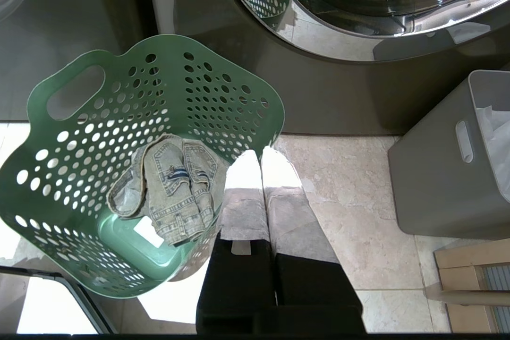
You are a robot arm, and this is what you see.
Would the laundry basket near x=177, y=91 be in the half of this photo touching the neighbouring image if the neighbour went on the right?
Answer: No.
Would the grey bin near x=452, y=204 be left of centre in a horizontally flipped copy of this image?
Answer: Yes.
